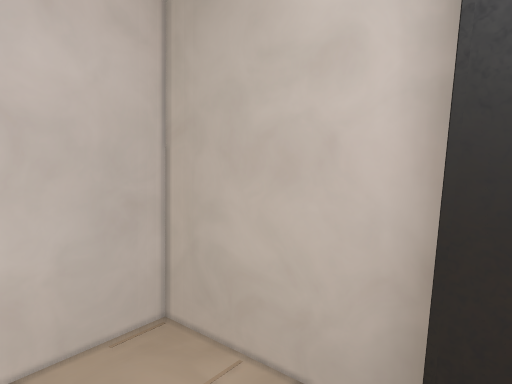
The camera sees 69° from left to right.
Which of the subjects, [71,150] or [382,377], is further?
[71,150]

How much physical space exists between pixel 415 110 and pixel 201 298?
1351 millimetres

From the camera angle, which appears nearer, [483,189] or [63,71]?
[483,189]

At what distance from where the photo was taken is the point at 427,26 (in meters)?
1.178

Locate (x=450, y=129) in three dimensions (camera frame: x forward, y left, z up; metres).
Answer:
(1.029, -0.534, 0.172)

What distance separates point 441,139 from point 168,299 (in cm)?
161.8

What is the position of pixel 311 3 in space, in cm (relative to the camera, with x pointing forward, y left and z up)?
(141.6, -21.0, 71.2)

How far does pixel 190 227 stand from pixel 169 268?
31.0 centimetres

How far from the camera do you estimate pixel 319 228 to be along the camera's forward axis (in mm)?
1477

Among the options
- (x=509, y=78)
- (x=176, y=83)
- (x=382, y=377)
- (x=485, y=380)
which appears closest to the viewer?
(x=509, y=78)

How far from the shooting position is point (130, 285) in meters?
1.933

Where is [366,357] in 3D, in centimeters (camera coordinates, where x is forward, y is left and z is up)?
(140.1, -41.3, -61.9)

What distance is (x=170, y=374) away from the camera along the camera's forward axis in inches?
63.65

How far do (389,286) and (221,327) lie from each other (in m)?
0.907

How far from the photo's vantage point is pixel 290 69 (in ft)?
4.909

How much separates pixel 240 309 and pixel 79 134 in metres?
1.077

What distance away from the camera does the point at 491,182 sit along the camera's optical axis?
38.60 inches

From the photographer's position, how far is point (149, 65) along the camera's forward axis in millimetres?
1879

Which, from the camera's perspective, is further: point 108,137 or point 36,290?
point 108,137

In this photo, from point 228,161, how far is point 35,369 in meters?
1.222

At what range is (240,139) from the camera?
66.40 inches

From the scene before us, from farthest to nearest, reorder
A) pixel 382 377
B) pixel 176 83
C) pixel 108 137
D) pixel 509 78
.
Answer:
pixel 176 83, pixel 108 137, pixel 382 377, pixel 509 78

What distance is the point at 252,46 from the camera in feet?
5.255
